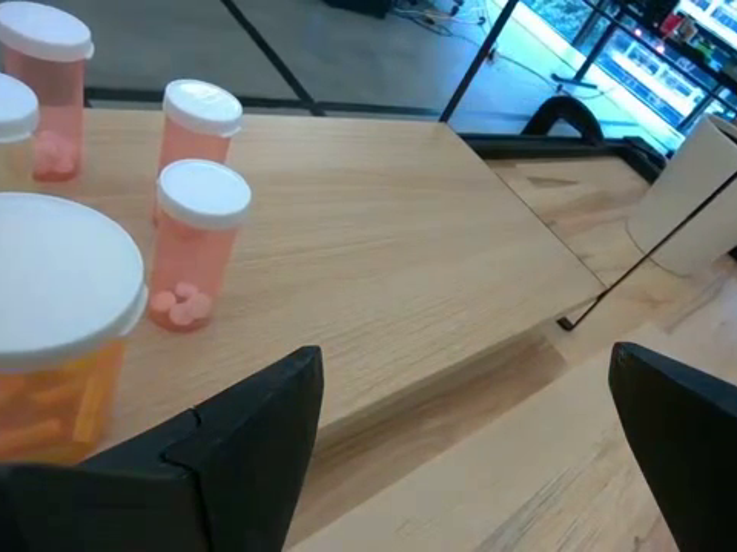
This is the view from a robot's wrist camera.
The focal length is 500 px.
Q: Which is nearer to bumping into the bottom border of the picture: the pink bottle at (203, 190) or the white cap at (36, 290)?
A: the white cap
Q: Is the x-value of the pink bottle at (203, 190) larger than that of the white cap at (36, 290) in the image?
A: yes
Q: Taking the top-left corner as the origin, which would have the maximum y pixel coordinate, the white cap at (36, 290) or the pink bottle at (203, 190)?
A: the white cap
Q: With x increasing toward the image's left edge, which of the white cap at (36, 290) or the pink bottle at (203, 190) has the larger x?
A: the white cap
